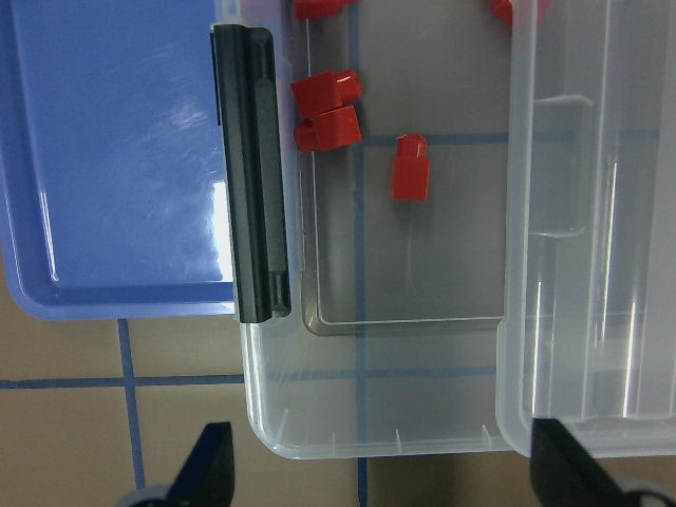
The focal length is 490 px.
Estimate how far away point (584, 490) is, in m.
0.112
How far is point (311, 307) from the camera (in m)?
0.493
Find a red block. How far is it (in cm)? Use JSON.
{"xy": [412, 163], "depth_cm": 42.8}
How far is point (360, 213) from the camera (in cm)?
47.5
